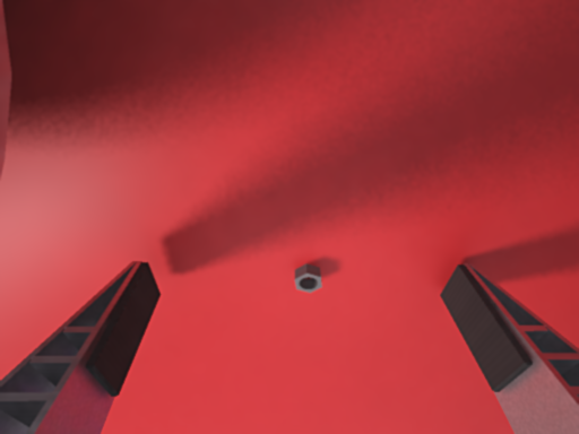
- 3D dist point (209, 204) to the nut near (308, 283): 48 mm.
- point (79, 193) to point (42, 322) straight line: 87 mm.
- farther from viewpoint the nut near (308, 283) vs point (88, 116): The nut near (308, 283).
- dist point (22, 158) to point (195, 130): 52 mm.
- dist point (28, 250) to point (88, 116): 65 mm.
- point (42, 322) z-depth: 129 mm.
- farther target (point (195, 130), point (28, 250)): Point (28, 250).
